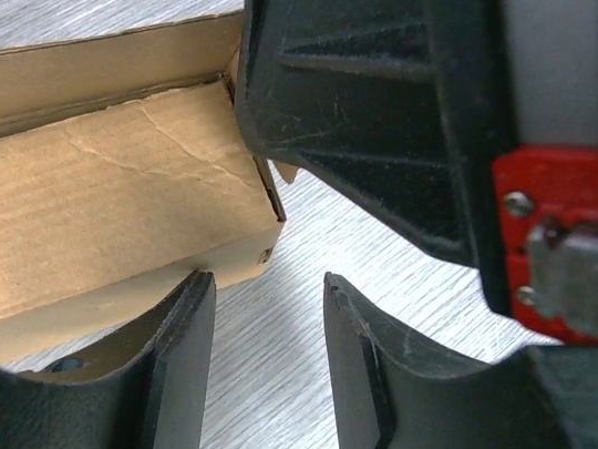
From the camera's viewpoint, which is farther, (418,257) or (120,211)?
(418,257)

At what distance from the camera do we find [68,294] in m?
0.11

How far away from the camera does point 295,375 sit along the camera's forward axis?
20.4 cm

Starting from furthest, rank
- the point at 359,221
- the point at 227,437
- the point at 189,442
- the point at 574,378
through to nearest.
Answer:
the point at 359,221 > the point at 227,437 > the point at 189,442 > the point at 574,378

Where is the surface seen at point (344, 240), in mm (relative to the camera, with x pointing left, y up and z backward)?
(-23, -8, -223)

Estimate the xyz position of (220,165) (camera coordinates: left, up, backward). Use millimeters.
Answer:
(23, 18, -130)

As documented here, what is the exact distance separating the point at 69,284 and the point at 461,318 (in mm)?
187

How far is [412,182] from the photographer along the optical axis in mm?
70

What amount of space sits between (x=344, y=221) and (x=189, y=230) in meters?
0.12

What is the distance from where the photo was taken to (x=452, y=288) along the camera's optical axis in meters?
0.23

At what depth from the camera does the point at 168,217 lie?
0.12m

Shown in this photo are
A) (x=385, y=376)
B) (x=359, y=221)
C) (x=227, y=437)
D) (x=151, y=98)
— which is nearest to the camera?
(x=385, y=376)

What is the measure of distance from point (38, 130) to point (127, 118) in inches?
1.00

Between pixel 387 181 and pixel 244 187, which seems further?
pixel 244 187

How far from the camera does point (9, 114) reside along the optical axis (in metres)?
0.11

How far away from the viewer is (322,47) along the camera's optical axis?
7.4 centimetres

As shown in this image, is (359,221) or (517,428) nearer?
(517,428)

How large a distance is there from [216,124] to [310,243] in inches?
3.97

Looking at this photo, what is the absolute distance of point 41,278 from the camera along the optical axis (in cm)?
11.2

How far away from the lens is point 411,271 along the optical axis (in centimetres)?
22.7

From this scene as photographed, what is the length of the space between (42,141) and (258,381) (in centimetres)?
13.6

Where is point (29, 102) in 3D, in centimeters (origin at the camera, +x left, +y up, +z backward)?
(7.1, 3.2, -11.1)
